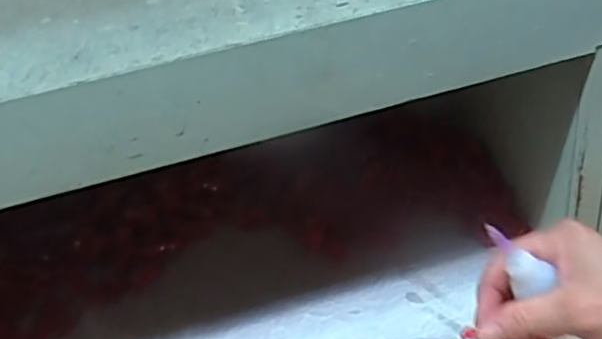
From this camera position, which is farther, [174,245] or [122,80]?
[174,245]

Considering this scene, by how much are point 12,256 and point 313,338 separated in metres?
0.29

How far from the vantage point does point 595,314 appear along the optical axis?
322mm

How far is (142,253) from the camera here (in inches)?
22.71

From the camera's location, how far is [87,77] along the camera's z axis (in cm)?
31.1

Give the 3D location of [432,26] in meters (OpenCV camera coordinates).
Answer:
(0.071, -0.077, 0.330)

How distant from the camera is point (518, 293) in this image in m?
0.35

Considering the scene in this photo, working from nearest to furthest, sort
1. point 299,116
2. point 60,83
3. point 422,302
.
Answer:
point 60,83 → point 299,116 → point 422,302

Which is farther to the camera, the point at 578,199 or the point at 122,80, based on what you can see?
the point at 578,199

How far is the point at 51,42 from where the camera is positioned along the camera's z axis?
342mm

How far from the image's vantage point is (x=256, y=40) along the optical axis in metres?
0.32

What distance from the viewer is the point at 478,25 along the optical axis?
336 mm

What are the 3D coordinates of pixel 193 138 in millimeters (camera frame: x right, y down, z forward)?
(-57, -17, 341)

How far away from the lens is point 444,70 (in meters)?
0.34

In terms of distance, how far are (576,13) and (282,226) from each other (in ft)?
1.06

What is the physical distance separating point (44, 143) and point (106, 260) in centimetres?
27.6

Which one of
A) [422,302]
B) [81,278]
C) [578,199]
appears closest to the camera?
[578,199]

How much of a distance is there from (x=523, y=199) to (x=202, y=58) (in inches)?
13.50

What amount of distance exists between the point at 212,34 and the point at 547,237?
0.22 m

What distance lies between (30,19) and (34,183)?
102 mm

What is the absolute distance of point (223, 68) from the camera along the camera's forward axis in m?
0.32

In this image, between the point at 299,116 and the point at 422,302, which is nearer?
the point at 299,116

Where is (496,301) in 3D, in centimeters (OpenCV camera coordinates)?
(11.3, 7.6, 35.4)
